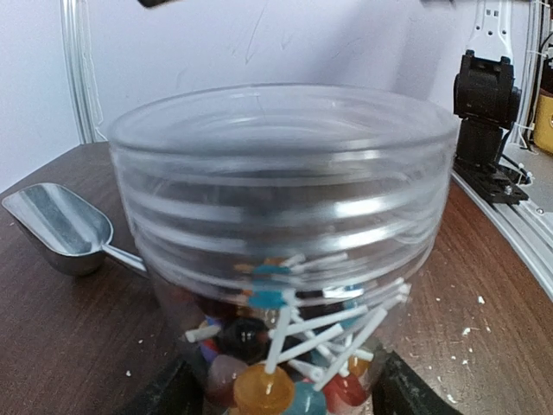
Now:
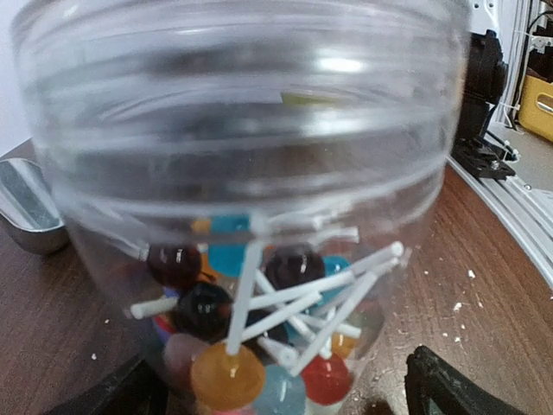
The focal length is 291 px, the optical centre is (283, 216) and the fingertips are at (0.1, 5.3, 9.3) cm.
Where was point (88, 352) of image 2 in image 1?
[122, 369]
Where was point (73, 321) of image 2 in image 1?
[107, 340]
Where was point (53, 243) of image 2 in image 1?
[87, 267]
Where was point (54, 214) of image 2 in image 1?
[86, 239]
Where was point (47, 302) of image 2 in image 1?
[82, 321]
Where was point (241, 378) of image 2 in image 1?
[275, 393]
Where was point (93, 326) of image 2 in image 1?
[128, 345]
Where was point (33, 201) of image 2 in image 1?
[65, 225]
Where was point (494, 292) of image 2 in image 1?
[502, 317]
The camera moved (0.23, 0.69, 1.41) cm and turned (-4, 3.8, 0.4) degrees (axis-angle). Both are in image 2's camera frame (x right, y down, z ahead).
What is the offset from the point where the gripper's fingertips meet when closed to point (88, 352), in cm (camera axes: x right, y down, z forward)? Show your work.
In image 1: (122, 369)
Lens distortion: too large to triangulate
Depth ≈ 10.8 cm
Right of the camera ≈ -9.4 cm
Down from the camera ≈ 6.5 cm
From the fingertips = (right, down, depth) - fingertips = (-9.4, 6.5, 10.8) - (0.1, 5.3, 9.3) = (-9.5, 1.2, 1.5) cm
Between the fingers? no
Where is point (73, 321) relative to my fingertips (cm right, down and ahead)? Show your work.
In image 1: (107, 340)
Lens distortion: too large to triangulate
Depth ≈ 12.2 cm
Right of the camera ≈ -11.4 cm
Down from the camera ≈ 5.7 cm
From the fingertips = (right, down, depth) - fingertips = (-11.4, 5.7, 12.2) - (0.1, 5.3, 9.3) = (-11.5, 0.4, 2.9) cm
Between the fingers? no
